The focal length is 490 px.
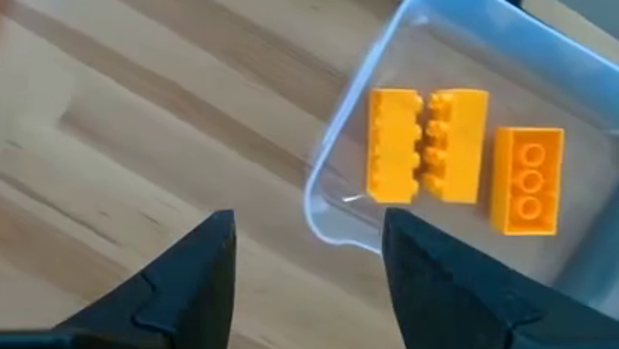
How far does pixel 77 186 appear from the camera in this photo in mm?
297

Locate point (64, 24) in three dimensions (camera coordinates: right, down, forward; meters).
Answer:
(-0.149, -0.091, 0.280)

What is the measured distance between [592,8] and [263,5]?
1.099 m

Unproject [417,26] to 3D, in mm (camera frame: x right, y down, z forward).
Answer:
(66, -91, 302)

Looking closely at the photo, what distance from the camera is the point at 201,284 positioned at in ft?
0.240

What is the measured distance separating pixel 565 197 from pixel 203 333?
1.042 ft

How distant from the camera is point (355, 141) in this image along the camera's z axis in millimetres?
314

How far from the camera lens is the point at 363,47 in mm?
305

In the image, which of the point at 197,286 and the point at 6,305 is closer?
the point at 197,286

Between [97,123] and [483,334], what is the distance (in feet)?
0.909

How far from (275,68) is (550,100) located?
17.5 cm

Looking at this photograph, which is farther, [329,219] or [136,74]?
[329,219]

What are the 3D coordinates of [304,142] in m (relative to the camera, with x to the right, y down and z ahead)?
(-0.004, -0.020, 0.311)

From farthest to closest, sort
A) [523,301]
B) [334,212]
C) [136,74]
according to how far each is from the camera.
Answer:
1. [334,212]
2. [136,74]
3. [523,301]

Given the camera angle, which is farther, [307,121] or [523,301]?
[307,121]

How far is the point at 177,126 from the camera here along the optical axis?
29.9 cm

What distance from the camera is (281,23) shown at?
0.297 metres

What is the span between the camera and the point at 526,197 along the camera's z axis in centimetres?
30.2

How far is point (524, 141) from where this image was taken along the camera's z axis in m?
0.301

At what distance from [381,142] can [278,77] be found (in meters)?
0.076

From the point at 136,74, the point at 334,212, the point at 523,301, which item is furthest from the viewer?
the point at 334,212

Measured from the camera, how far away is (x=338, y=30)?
0.302 metres

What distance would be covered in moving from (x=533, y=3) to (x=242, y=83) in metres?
0.191
